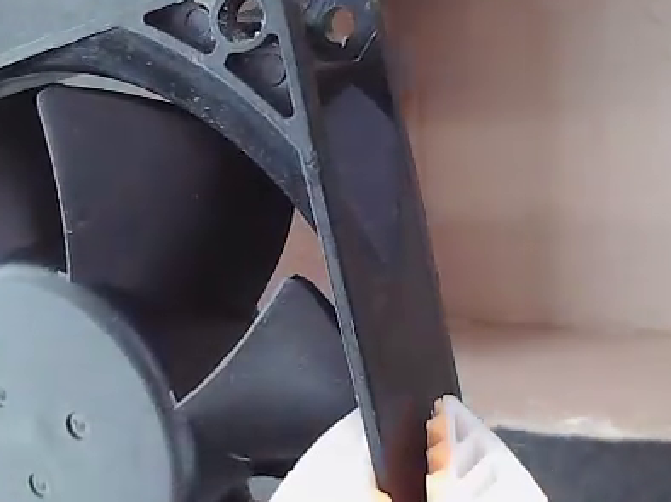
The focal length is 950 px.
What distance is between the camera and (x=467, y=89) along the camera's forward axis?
305 mm

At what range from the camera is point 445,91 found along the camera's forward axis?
311 millimetres

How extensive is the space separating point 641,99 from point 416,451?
17.1 centimetres

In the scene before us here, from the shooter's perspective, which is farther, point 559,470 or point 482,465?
point 559,470

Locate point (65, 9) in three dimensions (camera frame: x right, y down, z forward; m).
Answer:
(-0.130, -0.115, 0.415)

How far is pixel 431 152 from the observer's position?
31.8 centimetres

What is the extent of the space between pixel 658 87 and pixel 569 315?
3.12 inches

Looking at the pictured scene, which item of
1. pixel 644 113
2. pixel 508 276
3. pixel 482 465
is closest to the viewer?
pixel 482 465

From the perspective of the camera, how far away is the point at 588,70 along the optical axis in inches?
11.00

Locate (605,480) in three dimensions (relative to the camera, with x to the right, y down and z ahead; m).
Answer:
(0.090, 0.077, 0.297)

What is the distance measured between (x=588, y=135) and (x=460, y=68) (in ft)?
0.164

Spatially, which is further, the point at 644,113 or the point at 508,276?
the point at 508,276

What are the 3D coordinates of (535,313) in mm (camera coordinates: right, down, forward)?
(65, 21, 302)

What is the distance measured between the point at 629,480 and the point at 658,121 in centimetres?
11.9

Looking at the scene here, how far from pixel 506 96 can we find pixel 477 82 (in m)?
0.011

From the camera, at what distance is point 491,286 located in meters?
0.311

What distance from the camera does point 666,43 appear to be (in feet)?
0.865

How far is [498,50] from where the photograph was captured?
0.972 ft

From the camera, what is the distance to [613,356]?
10.34 inches

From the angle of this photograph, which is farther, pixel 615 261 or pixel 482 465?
pixel 615 261

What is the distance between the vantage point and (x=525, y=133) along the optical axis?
29.5 centimetres

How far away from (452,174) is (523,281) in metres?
0.043

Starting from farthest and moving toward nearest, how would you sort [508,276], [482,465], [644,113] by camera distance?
[508,276] → [644,113] → [482,465]
